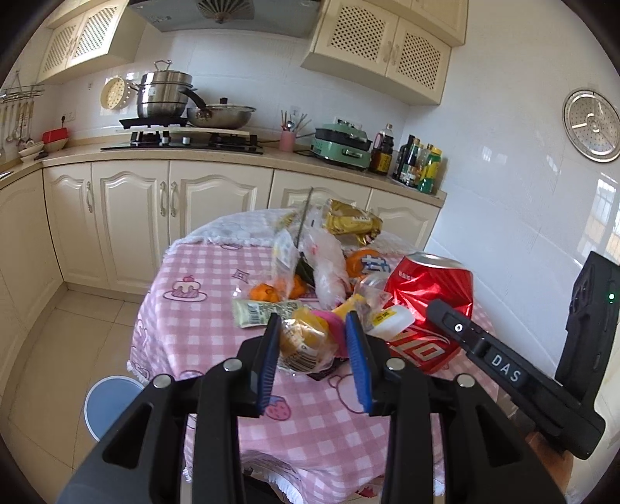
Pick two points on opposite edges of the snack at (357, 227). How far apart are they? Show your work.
True size ≈ 11.3 cm
Edge pixels: (323, 215), (377, 235)
Apparent size = √((377 − 323)² + (235 − 215)²) = 58 px
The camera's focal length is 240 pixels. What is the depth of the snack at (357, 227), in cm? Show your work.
Depth = focal length × true size / apparent size = 240 × 11.3 / 58 = 46.8 cm
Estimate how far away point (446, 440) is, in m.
0.049
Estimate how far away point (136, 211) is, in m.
0.784
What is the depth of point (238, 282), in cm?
30.4
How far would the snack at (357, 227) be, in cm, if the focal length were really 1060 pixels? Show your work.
Depth = focal length × true size / apparent size = 1060 × 11.3 / 58 = 206.5 cm
